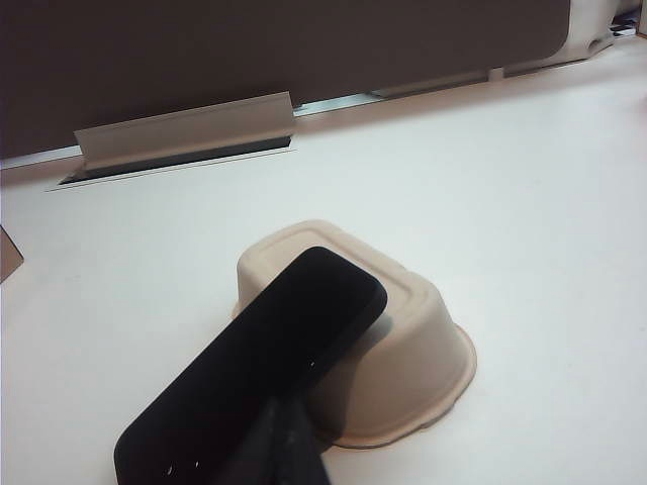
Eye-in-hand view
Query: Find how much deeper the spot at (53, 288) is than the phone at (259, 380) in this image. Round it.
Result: ~9 inches
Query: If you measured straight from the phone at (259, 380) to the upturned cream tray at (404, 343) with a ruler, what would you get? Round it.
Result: ~3 inches
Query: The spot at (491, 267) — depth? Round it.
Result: ~14 inches
